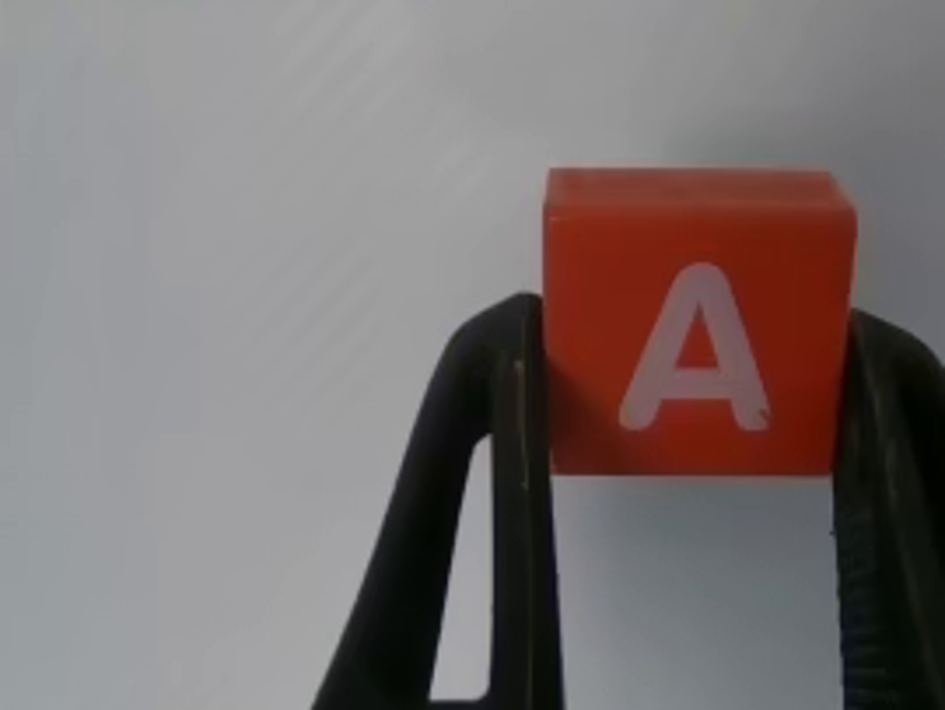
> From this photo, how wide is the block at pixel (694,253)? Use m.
0.029 metres
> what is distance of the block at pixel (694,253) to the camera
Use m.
0.109 metres
